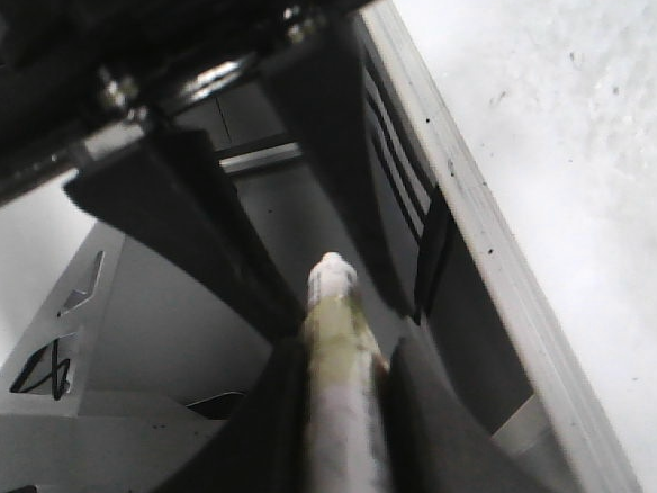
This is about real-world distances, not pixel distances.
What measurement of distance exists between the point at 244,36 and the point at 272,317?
6.5cm

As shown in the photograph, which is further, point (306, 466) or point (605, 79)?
point (605, 79)

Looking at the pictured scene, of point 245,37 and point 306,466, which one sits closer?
point 306,466

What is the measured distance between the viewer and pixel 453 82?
0.264 meters

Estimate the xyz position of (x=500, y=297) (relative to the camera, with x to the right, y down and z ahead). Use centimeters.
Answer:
(7.0, 2.1, 22.4)

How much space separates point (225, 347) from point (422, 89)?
3.017ft

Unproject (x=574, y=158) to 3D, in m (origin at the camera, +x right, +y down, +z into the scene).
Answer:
(0.096, -0.035, 0.213)

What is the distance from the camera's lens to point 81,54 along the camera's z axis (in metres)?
0.113

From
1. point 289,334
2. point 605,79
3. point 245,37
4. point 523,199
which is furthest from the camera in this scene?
point 523,199

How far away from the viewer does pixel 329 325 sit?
114 mm

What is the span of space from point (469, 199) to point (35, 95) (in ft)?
0.582

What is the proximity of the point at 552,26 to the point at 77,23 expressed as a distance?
193 mm

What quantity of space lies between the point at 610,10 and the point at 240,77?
165 millimetres

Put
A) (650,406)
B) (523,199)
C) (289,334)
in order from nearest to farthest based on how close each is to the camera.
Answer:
(289,334) < (650,406) < (523,199)

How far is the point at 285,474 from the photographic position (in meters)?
0.072

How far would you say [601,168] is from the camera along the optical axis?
205mm

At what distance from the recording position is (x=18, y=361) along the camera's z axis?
0.417 m

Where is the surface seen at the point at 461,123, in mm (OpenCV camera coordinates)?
(63, -58, 257)

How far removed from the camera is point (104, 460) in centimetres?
52.8

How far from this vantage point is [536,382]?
8.18 inches

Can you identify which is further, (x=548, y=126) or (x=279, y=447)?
(x=548, y=126)

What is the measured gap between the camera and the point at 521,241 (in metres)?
0.226

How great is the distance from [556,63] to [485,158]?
0.047 m
